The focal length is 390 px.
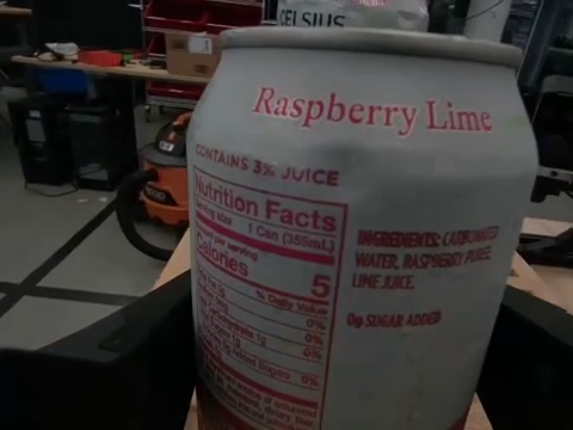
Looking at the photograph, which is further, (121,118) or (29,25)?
(29,25)

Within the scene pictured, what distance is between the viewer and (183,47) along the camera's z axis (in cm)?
232.3

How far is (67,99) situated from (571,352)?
9.609 feet

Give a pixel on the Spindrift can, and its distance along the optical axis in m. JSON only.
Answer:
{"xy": [361, 227], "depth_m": 0.052}

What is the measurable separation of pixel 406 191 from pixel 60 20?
13.397ft

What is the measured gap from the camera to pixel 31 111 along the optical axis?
92.58 inches

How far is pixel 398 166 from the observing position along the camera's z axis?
0.161ft

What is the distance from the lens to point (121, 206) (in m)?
1.913

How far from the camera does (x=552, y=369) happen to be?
0.065 metres

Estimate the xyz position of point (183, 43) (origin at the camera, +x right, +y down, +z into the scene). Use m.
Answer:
(-0.608, -1.013, 2.313)

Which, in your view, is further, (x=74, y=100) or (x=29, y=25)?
(x=29, y=25)

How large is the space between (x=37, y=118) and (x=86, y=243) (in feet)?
3.027

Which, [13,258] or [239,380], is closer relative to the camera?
[239,380]

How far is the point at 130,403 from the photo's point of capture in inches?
2.37

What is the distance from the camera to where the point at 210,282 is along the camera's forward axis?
0.068 meters

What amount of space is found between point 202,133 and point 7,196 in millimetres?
2865

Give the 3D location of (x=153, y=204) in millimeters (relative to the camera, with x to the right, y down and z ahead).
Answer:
(-712, -54, 2104)

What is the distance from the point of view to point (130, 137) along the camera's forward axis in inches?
107.12
